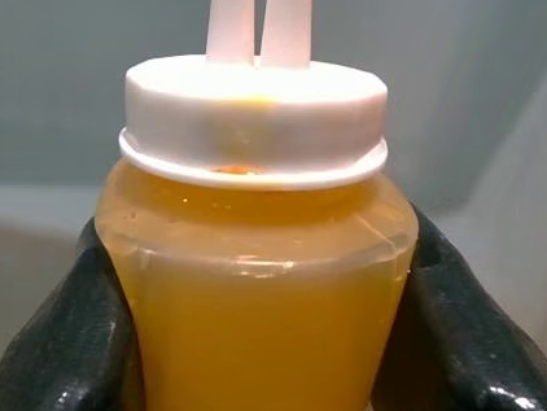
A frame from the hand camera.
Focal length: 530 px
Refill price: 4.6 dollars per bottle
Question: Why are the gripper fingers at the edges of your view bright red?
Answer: They aren't red; the gripper fingers in view are black.

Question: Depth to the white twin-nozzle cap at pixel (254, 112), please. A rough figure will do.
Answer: Around 57 mm.

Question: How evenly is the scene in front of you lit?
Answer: Unevenly, with bright glare on top

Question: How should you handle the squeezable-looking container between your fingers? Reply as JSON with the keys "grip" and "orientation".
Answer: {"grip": "gentle, to avoid squeezing out the contents", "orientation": "upright"}

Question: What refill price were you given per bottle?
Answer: The refill price is 4.6 dollars per bottle.

